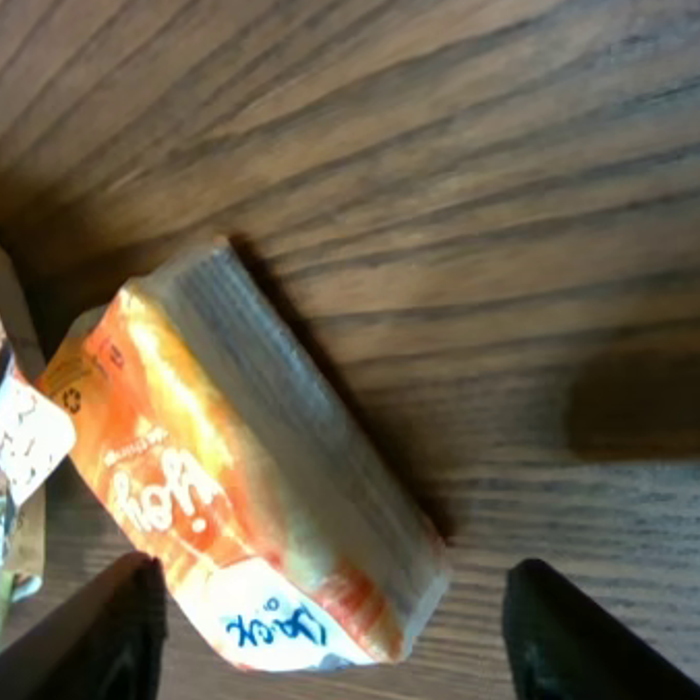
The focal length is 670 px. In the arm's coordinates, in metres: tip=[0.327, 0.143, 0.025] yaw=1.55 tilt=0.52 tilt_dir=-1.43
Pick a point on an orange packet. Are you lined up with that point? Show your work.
Orange packet: pixel (228, 462)
Going straight down, the gripper lands at: (434, 456)
Offset right in the image ≈ -0.024 m
Offset up in the image ≈ 0.008 m
Image right, in the arm's axes = (cos(yaw), sin(yaw)) = (cos(1.55), sin(1.55)) = (0.021, 1.000)
Image up, in the arm's axes = (-sin(yaw), cos(yaw)) = (-1.000, 0.021)
Move = offset right × image right + offset up × image up = -0.024 × (0.021, 1.000) + 0.008 × (-1.000, 0.021) = (-0.009, -0.024) m
Goal = tip + move = (0.327, 0.143) + (-0.009, -0.024) = (0.318, 0.119) m
Distance to move = √((-0.009)² + (-0.024)²) = 0.026 m
Lined up (within 0.02 m)? 0.026 ≥ 0.02, so no
